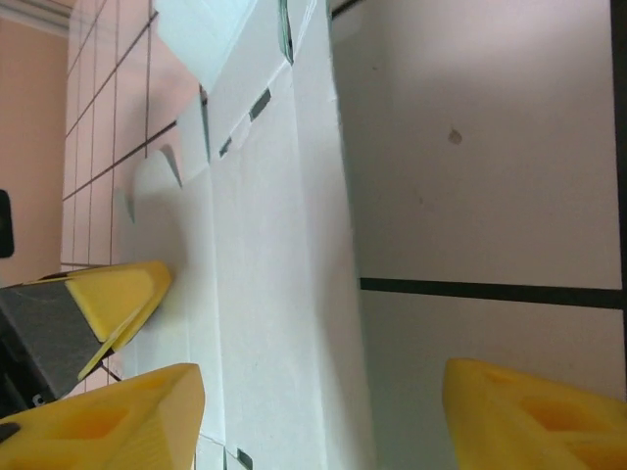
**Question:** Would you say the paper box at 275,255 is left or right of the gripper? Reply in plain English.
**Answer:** To bring the tool in line with the paper box at 275,255, nudge it left.

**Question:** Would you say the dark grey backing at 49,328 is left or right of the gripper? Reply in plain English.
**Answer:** To bring the tool in line with the dark grey backing at 49,328, nudge it left.

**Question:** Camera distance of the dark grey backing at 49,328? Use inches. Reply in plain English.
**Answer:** The camera's distance to the dark grey backing at 49,328 comes out to 7.6 inches.

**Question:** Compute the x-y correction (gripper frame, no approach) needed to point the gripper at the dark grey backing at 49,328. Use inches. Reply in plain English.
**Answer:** To center the dark grey backing at 49,328 on the tool axis, the gripper moves 5.3 inches to the left and 2.1 inches down.

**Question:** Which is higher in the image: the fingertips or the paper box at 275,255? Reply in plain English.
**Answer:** In the image, the paper box at 275,255 appears higher than the fingertips.

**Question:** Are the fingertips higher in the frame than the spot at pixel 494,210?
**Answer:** No.

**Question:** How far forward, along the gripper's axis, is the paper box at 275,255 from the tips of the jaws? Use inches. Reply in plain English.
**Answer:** The along-axis distance from the fingertips to the paper box at 275,255 works out to 3.0 inches.

